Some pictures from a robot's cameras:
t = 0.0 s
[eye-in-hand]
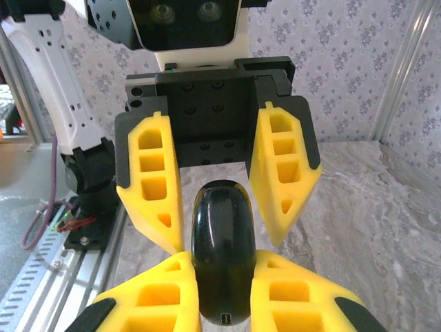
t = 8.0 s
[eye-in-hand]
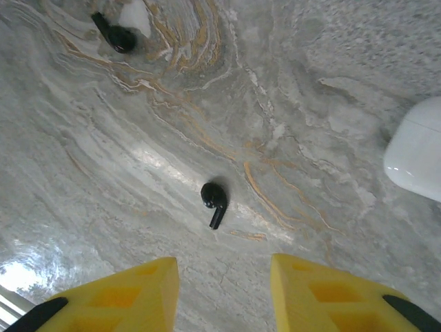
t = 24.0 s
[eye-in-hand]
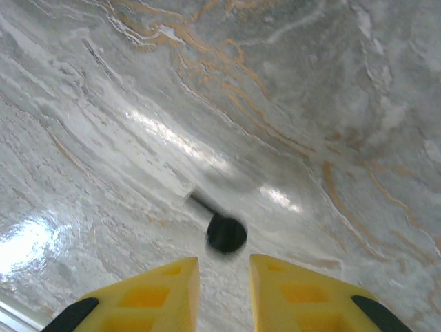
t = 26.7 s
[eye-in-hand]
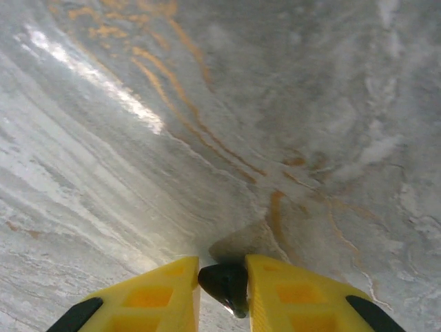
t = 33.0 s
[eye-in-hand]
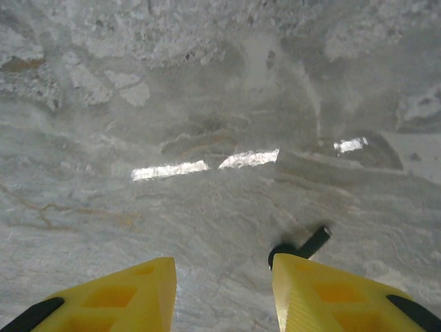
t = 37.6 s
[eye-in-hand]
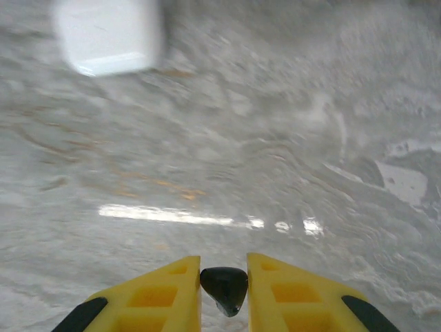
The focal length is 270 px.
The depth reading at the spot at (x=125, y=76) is 0.168 metres.
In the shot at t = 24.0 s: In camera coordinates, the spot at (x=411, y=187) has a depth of 0.099 metres.
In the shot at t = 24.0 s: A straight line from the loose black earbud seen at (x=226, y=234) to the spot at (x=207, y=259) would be 0.043 metres long.
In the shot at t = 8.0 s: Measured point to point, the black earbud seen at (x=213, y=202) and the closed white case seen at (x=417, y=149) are 0.107 metres apart.
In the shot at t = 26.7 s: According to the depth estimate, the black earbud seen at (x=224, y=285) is 0.084 metres from the camera.
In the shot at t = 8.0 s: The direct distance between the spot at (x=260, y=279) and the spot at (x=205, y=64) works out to 0.144 metres.
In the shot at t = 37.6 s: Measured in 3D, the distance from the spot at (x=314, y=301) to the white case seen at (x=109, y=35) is 0.153 metres.
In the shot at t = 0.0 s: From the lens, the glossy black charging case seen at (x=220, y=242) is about 0.077 metres away.
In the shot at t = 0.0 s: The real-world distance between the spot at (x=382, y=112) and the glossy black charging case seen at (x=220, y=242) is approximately 0.911 metres.
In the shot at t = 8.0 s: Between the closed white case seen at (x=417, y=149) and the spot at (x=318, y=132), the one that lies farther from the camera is the spot at (x=318, y=132).
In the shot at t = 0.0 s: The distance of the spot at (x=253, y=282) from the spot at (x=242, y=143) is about 0.112 metres.
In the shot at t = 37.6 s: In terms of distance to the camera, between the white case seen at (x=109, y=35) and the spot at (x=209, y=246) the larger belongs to the spot at (x=209, y=246).
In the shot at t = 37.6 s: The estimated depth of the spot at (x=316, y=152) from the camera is 0.165 metres.
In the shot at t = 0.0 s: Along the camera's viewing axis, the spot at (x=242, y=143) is 0.173 metres out.
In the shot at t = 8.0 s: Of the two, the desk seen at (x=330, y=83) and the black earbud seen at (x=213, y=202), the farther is the black earbud.
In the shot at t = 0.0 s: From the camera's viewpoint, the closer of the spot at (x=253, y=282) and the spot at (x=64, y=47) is the spot at (x=253, y=282).
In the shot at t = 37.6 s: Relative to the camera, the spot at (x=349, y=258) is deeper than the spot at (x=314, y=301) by 0.115 metres.
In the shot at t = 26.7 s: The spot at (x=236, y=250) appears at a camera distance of 0.090 metres.
